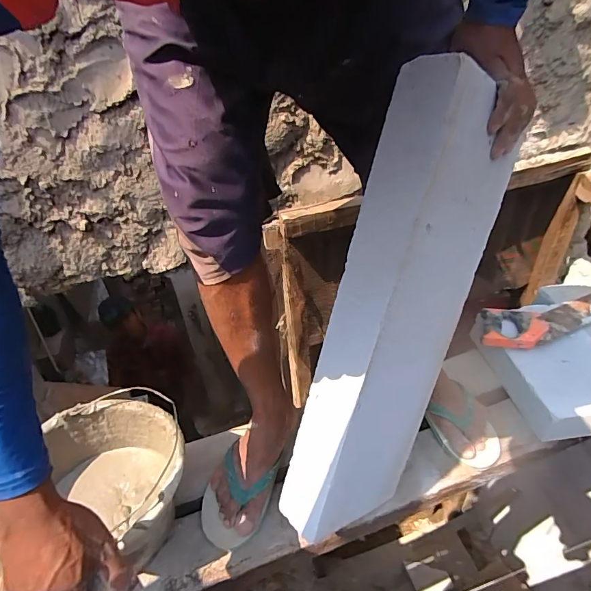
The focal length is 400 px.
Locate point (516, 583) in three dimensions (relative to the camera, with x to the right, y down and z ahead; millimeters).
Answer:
(1076, 1406, 1867)

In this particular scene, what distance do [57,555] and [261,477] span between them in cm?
34.5

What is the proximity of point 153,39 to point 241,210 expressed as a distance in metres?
0.20

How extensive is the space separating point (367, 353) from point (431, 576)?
2.33 m

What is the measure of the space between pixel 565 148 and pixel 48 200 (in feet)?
4.31

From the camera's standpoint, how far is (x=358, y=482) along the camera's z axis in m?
0.55

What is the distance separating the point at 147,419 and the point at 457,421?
21.24 inches

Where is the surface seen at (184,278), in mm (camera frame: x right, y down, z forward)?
(-705, -104, 2529)

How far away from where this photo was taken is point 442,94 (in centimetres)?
39.7

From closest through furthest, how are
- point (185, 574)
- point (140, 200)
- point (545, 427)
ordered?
point (185, 574)
point (545, 427)
point (140, 200)

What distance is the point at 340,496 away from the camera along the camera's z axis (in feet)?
1.71

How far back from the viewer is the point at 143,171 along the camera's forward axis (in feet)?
2.76

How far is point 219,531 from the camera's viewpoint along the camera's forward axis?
611 mm

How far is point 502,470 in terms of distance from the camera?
0.70 meters

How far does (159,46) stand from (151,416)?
1.611ft

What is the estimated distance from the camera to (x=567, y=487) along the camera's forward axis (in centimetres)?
155.5

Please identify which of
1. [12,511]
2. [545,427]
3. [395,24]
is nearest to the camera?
[12,511]

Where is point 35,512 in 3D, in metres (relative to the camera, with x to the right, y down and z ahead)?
(-0.216, 0.181, 0.326)

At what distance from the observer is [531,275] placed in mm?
1339

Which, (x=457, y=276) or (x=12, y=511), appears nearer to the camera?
(x=12, y=511)

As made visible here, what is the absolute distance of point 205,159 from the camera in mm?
481

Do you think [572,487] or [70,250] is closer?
[70,250]
